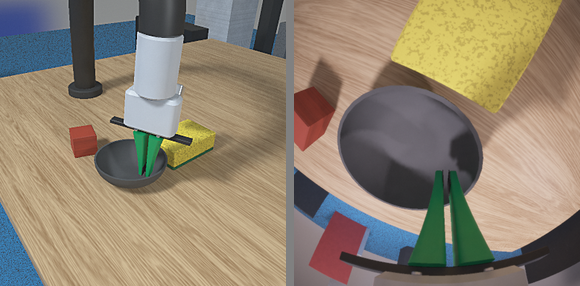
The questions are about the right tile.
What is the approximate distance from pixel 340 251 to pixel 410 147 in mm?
2448

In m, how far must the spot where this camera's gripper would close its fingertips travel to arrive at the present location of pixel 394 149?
0.06

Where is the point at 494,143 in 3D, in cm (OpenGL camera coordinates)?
(5.7, 0.0, -13.7)

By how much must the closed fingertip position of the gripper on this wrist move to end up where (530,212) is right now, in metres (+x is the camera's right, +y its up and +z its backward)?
(0.158, -0.093, -0.077)

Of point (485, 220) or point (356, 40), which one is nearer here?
point (356, 40)

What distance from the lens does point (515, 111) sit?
0.12 m

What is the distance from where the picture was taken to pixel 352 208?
1.68 meters

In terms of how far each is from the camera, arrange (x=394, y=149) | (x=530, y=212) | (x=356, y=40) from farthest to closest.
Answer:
(x=530, y=212), (x=394, y=149), (x=356, y=40)

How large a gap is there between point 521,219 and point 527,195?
0.07 metres

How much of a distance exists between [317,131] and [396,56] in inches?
4.66

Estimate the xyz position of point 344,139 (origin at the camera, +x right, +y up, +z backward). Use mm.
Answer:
(-79, 3, -108)

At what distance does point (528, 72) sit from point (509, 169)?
107mm

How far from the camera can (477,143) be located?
3.74 inches

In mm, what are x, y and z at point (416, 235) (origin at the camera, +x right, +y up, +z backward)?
(-309, -1416, -1909)

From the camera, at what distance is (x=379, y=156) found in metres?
0.14

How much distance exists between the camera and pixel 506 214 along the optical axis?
0.664ft

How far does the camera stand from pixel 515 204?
0.619 ft

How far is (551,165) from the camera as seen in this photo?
0.485 ft

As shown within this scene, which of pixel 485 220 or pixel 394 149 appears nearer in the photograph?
pixel 394 149

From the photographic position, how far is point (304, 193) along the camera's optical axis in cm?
125.1

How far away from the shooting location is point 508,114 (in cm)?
12.1

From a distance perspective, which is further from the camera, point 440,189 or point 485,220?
point 485,220

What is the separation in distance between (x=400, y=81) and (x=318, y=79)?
0.10 m

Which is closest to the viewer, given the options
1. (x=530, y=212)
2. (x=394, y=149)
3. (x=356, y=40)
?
(x=356, y=40)

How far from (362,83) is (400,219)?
0.21 m

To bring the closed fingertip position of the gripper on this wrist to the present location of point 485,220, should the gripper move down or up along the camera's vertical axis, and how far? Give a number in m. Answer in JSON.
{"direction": "down", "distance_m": 0.101}

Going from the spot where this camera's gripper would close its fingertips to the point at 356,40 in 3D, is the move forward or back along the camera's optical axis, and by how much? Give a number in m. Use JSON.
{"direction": "back", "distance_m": 0.032}
